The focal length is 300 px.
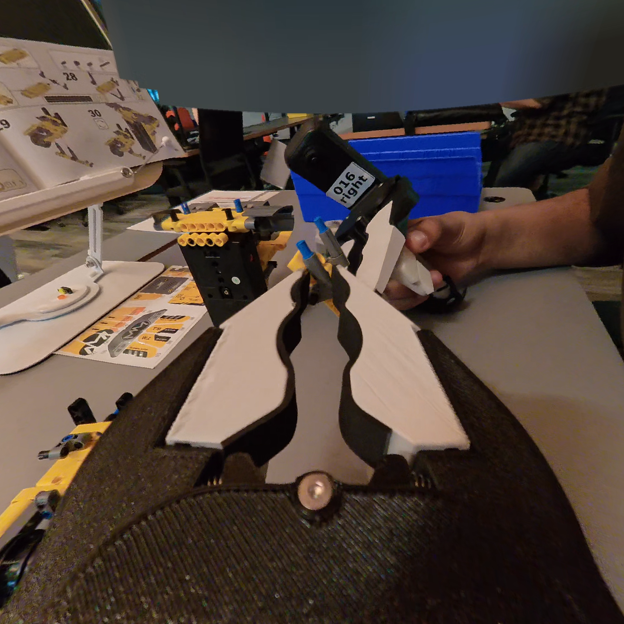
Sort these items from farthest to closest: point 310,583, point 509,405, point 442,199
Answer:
point 442,199 → point 509,405 → point 310,583

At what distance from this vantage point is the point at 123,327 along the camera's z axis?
342mm

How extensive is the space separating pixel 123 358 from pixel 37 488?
13.0cm

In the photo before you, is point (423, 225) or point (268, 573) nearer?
point (268, 573)

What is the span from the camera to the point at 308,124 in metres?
0.240

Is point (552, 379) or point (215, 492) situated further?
point (552, 379)

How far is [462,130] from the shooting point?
1364 millimetres

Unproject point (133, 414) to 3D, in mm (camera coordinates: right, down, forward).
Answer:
(-41, 23, 71)

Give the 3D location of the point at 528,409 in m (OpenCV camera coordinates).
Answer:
(0.147, 0.065, 0.198)

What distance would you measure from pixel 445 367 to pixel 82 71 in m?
0.471

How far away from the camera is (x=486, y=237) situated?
27.5cm

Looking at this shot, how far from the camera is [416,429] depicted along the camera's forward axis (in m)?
0.066

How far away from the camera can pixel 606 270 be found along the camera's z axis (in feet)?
5.122

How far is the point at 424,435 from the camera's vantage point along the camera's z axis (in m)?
0.065

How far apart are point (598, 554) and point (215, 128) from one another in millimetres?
2309

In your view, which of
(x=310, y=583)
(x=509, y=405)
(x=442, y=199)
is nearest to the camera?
(x=310, y=583)

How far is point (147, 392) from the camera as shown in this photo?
7.6cm

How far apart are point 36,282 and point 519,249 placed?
25.88 inches

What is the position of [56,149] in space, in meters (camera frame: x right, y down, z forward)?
(-0.252, -0.163, 0.298)

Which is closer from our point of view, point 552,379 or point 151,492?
point 151,492

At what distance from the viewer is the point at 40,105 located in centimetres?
29.2

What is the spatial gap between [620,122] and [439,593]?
2521 mm

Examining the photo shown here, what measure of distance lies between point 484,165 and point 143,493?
2.345 m
